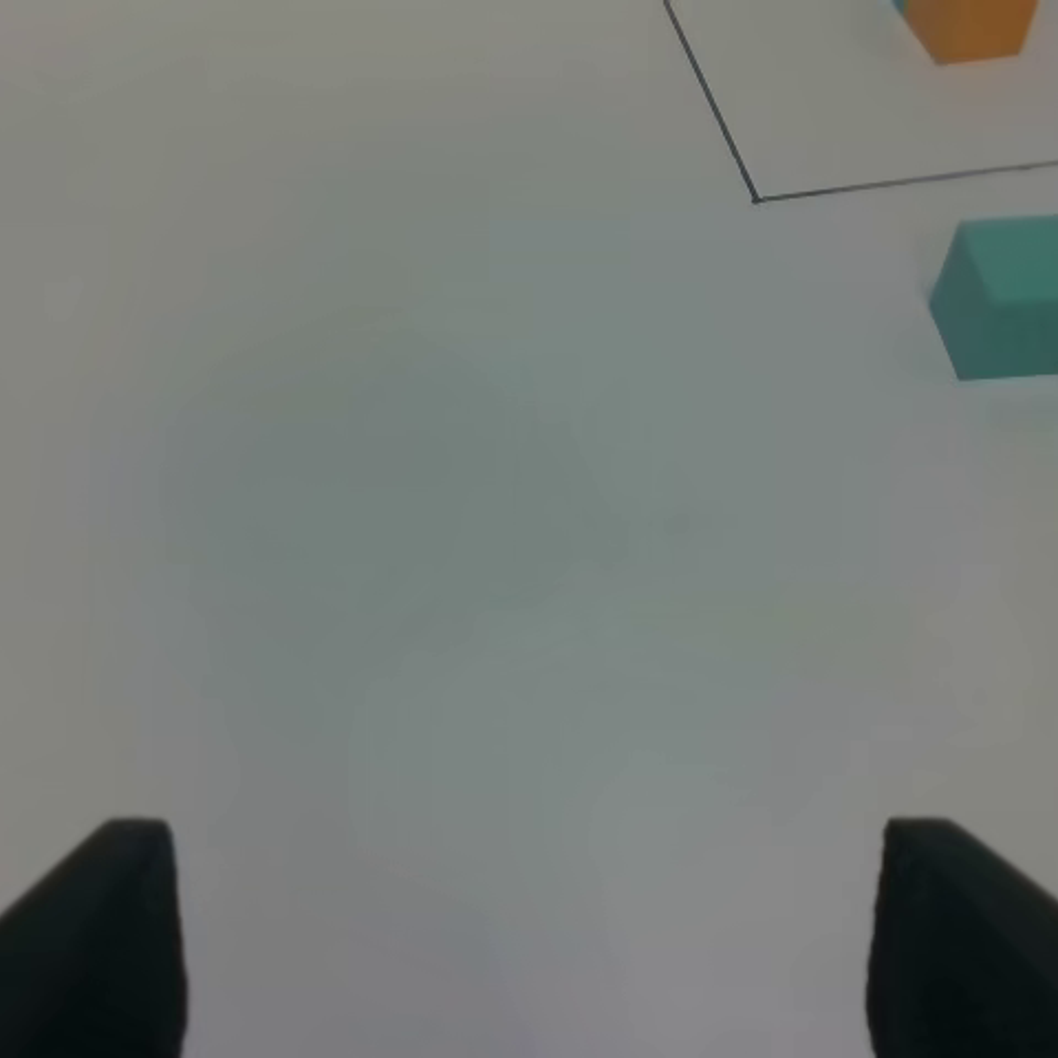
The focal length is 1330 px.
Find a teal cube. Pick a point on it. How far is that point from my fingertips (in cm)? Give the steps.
Where the fingertips would meet: pixel (538, 863), depth ≈ 12.4 cm
Teal cube: pixel (1021, 292), depth ≈ 46.1 cm
Forward = object depth - fingertip depth = 46.1 - 12.4 = 33.7 cm
Right of the fingertips ≈ 17.4 cm
Down from the fingertips ≈ -11.4 cm
Straight-line distance = √(forward² + right² + down²) = √(33.7² + 17.4² + (-11.4)²) = 39.6 cm
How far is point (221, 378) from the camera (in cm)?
47.4
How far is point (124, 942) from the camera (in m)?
0.105
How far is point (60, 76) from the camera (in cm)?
57.9
